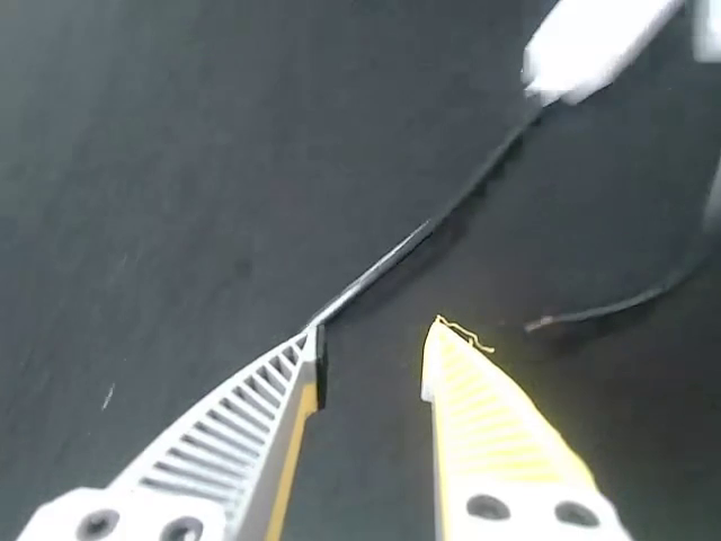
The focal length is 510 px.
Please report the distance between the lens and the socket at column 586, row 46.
about 18.9 cm

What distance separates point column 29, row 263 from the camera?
about 24.3 cm

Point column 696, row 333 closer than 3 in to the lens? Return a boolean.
false

